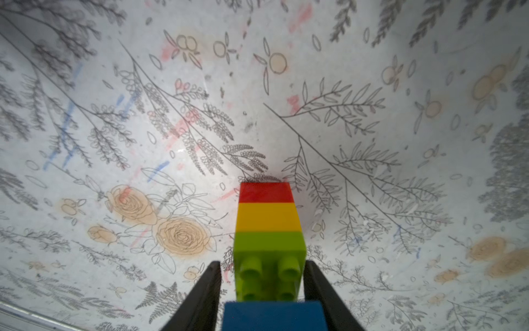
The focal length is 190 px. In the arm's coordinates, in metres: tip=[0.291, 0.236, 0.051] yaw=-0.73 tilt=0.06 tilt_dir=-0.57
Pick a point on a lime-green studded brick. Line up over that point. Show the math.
Lime-green studded brick: at (268, 243)
Spot straight below the gripper: (263, 271)
Gap right in the image ≈ 0.002 m
Gap up in the image ≈ 0.023 m
Image right, in the arm's axes = (cos(yaw), sin(yaw)) = (cos(-0.73), sin(-0.73)) = (0.745, -0.667)
Image up, in the arm's axes = (-sin(yaw), cos(yaw)) = (0.667, 0.745)
Move = gap right × image right + gap up × image up = 0.002 × (0.745, -0.667) + 0.023 × (0.667, 0.745) = (0.017, 0.016) m
Target = tip + move = (0.291, 0.236) + (0.017, 0.016) = (0.308, 0.252) m
Length of the move = √(0.017² + 0.016²) = 0.023 m
Lined up before the move (within 0.02 m)? 0.023 ≥ 0.02, so no
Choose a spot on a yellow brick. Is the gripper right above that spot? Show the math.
Yellow brick: at (267, 216)
Spot straight below the gripper: (263, 271)
Gap right in the image ≈ 0.002 m
Gap up in the image ≈ 0.025 m
Image right, in the arm's axes = (cos(yaw), sin(yaw)) = (cos(-0.73), sin(-0.73)) = (0.745, -0.667)
Image up, in the arm's axes = (-sin(yaw), cos(yaw)) = (0.667, 0.745)
Move = gap right × image right + gap up × image up = 0.002 × (0.745, -0.667) + 0.025 × (0.667, 0.745) = (0.018, 0.017) m
Target = tip + move = (0.291, 0.236) + (0.018, 0.017) = (0.309, 0.253) m
Length of the move = √(0.018² + 0.017²) = 0.025 m
Lined up (within 0.02 m)? 0.025 ≥ 0.02, so no
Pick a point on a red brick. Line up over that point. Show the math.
Red brick: at (264, 192)
Spot straight below the gripper: (263, 271)
Gap right in the image ≈ 0.002 m
Gap up in the image ≈ 0.026 m
Image right, in the arm's axes = (cos(yaw), sin(yaw)) = (cos(-0.73), sin(-0.73)) = (0.745, -0.667)
Image up, in the arm's axes = (-sin(yaw), cos(yaw)) = (0.667, 0.745)
Move = gap right × image right + gap up × image up = 0.002 × (0.745, -0.667) + 0.026 × (0.667, 0.745) = (0.019, 0.018) m
Target = tip + move = (0.291, 0.236) + (0.019, 0.018) = (0.310, 0.254) m
Length of the move = √(0.019² + 0.018²) = 0.026 m
Lined up before the move (within 0.02 m)? 0.026 ≥ 0.02, so no
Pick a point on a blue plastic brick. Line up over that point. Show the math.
Blue plastic brick: at (275, 316)
Spot straight below the gripper: (263, 271)
Gap right in the image ≈ 0.001 m
Gap up in the image ≈ 0.024 m (as if seen from straight overhead; perspective puts the point's pixel below the landing spot)
Image right, in the arm's axes = (cos(yaw), sin(yaw)) = (cos(-0.73), sin(-0.73)) = (0.745, -0.667)
Image up, in the arm's axes = (-sin(yaw), cos(yaw)) = (0.667, 0.745)
Move = gap right × image right + gap up × image up = 0.001 × (0.745, -0.667) + 0.024 × (0.667, 0.745) = (0.017, 0.017) m
Target = tip + move = (0.291, 0.236) + (0.017, 0.017) = (0.308, 0.253) m
Length of the move = √(0.017² + 0.017²) = 0.024 m
Lined up before the move (within 0.02 m)? 0.024 ≥ 0.02, so no
